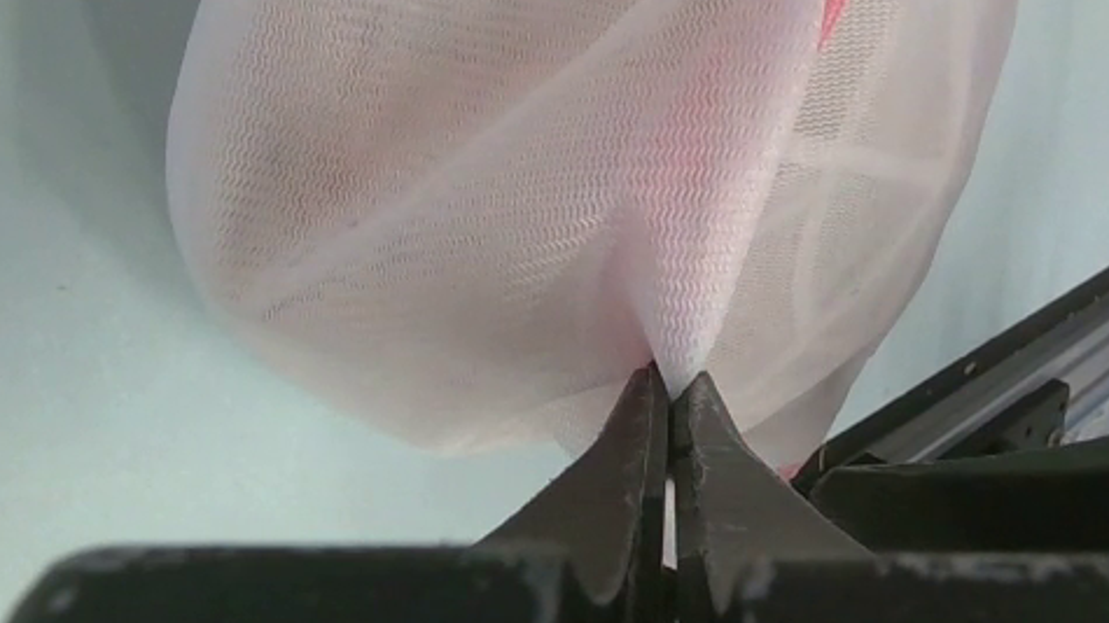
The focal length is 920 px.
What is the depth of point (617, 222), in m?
0.133
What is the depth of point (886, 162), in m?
0.174
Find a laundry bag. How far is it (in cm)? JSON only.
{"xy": [596, 54], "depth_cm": 13.6}
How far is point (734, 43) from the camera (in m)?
0.128
